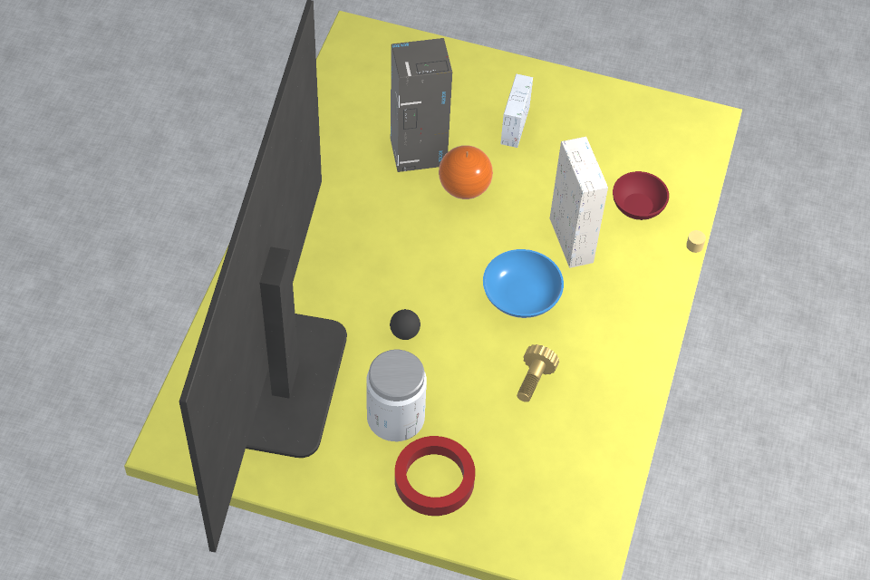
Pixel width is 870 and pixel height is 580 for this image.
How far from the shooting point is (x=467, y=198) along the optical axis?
7.729 ft

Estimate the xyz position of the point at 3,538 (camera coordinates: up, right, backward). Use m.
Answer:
(-0.444, -0.770, -2.843)

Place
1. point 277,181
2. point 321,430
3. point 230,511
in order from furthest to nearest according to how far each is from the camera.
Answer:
point 230,511, point 321,430, point 277,181

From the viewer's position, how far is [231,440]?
1942 mm

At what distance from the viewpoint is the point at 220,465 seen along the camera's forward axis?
1.899 metres

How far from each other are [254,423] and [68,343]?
1.048 metres

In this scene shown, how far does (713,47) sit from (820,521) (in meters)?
1.169

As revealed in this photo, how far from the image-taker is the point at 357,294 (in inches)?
89.55

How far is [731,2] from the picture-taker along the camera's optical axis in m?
3.646

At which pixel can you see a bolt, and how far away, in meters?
(537,367), 2.176 meters

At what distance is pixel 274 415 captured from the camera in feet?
7.047

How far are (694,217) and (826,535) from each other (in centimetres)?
82.7

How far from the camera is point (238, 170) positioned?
332.8cm

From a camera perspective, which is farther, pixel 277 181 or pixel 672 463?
pixel 672 463

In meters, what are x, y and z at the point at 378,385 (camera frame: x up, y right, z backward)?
(-0.123, -0.073, -2.051)

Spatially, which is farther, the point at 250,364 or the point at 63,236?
the point at 63,236

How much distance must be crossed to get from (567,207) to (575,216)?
0.116 feet

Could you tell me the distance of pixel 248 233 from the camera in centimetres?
183.4
